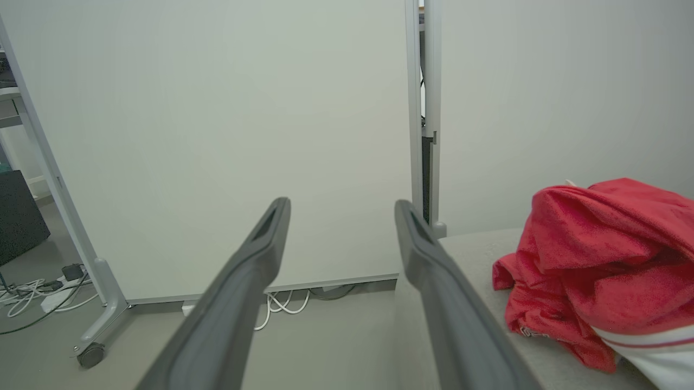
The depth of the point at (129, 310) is 92.1 centimeters.
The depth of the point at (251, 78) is 62.8 centimeters.
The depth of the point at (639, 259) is 18.6 centimeters.
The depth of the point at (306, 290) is 92.5 centimeters.
